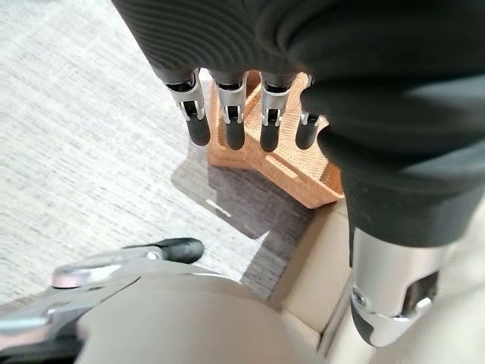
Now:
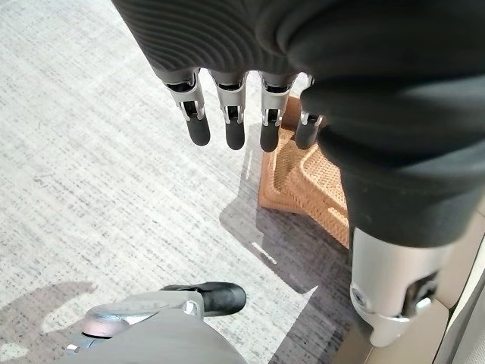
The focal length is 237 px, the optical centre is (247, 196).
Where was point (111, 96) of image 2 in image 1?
[34, 59]
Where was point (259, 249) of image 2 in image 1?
[213, 205]
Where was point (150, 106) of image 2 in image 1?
[80, 67]
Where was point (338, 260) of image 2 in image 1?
[286, 207]
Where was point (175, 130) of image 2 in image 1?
[111, 92]
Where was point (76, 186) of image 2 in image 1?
[11, 159]
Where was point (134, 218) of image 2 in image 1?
[80, 186]
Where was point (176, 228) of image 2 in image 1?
[126, 192]
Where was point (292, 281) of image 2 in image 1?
[246, 230]
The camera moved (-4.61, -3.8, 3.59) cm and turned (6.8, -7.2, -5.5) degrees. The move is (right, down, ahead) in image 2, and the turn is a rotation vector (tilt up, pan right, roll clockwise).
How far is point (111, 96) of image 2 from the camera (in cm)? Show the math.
In image 1: (34, 59)
Lens distortion: small
With the camera's turn undone = (34, 59) rotated by (-6.8, 7.2, 5.5) degrees = (103, 89)
Disparity in x = 103 - 111 = -8 px, too small to triangulate
Depth ≈ 61.7 cm
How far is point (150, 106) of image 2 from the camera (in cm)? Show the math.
In image 1: (80, 67)
Lens distortion: small
With the camera's turn undone = (80, 67) rotated by (-6.8, 7.2, 5.5) degrees = (139, 97)
Disparity in x = 139 - 150 = -11 px
Pixels from centre = 139 - 247 = -108 px
Depth = (focal length × move right - pixels from centre × move ahead) / disparity = (237 × (-4.61) - (-108) × 3.59) / (-11) = (-1092.57 - (-387.72)) / (-11) = -704.85 / (-11) = 64.1 cm
